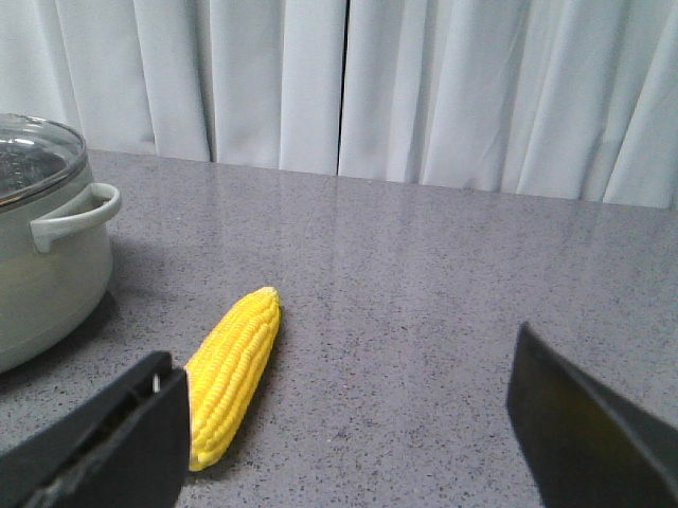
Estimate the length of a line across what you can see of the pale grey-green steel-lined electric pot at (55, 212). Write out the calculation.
True size ≈ 18.2 cm
Edges: (60, 124), (60, 339)
Size in the image = 339 − 124 = 215 px
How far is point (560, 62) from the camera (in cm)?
66.7
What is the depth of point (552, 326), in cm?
48.7
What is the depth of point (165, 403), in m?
0.103
